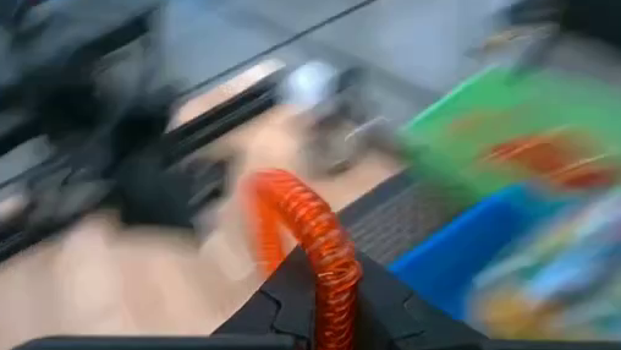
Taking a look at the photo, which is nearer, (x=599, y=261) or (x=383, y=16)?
(x=599, y=261)

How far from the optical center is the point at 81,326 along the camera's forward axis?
48.4cm

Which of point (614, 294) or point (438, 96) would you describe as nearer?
point (614, 294)

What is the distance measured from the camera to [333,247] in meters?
0.082

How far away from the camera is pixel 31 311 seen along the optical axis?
519 millimetres

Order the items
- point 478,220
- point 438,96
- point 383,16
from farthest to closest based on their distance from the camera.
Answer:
point 383,16, point 438,96, point 478,220

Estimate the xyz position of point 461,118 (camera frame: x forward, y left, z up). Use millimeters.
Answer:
(354, -131, 49)

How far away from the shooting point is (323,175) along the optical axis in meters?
0.594

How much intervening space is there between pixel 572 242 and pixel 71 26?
1.173 meters

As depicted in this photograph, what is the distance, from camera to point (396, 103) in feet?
7.068

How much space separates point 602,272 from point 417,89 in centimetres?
216.7

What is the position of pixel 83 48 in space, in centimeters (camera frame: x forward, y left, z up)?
(88.8, 51.7, 28.9)

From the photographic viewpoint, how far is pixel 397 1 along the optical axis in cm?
315.7

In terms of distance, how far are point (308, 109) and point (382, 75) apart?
1963 millimetres

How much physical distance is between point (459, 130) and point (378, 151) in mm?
254

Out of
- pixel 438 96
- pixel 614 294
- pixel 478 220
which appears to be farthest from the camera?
pixel 438 96

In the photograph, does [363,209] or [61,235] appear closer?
[363,209]

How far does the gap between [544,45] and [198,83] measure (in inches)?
85.43

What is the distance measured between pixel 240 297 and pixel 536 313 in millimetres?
366

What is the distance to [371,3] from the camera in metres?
3.259

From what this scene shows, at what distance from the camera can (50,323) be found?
0.497 metres

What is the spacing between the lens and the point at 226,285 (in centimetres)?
48.3

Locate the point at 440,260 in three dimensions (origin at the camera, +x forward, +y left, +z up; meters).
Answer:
(0.241, -0.079, -0.052)
